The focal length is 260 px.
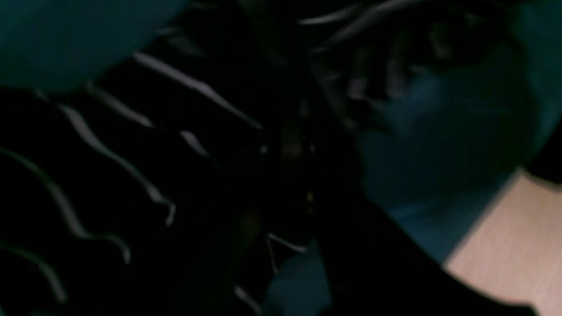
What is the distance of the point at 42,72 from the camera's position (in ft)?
0.651

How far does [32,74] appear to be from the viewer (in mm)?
198

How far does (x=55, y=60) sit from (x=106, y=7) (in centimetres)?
5.5

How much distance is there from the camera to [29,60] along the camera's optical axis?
20.0 cm

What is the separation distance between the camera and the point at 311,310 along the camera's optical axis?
0.192 metres

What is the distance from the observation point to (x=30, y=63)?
0.655 ft

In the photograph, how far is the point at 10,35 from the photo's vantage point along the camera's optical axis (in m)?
0.199

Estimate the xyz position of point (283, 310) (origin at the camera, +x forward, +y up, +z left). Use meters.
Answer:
(0.192, -0.114, -0.002)

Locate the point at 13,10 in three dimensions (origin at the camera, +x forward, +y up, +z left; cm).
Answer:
(20.0, 11.1, 20.2)

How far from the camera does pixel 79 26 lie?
0.669 feet

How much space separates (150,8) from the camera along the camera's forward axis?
0.199 metres

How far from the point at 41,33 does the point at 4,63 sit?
0.034 m

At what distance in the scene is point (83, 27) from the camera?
8.02 inches

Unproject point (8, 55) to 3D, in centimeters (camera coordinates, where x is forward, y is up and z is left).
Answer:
(19.9, 7.6, 20.4)
